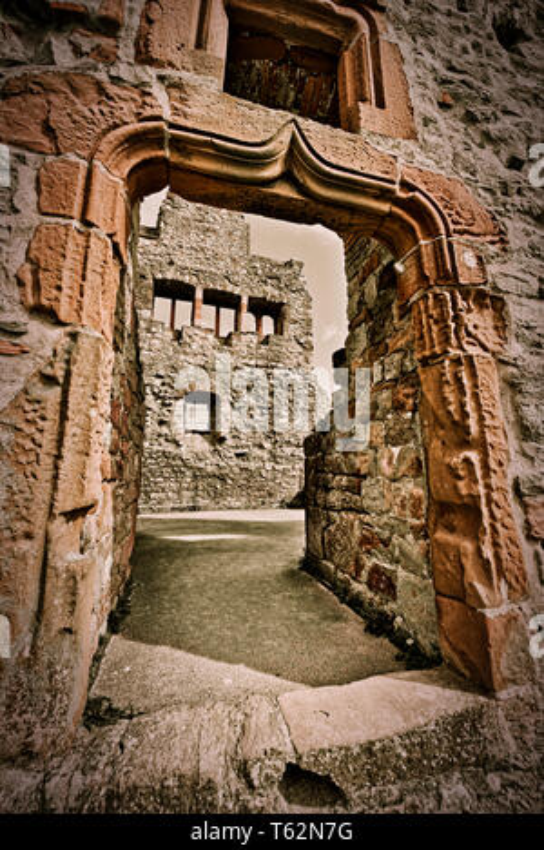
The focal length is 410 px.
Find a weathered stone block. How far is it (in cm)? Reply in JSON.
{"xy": [485, 644], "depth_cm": 127.1}
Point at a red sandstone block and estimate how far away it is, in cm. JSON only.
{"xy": [454, 203], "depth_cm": 160.1}
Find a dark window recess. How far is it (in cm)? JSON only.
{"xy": [283, 75], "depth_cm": 198.9}
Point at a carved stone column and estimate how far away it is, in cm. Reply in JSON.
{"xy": [470, 486], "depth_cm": 137.7}
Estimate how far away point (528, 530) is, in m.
1.41
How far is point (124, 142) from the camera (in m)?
1.30
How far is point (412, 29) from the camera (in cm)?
178.3
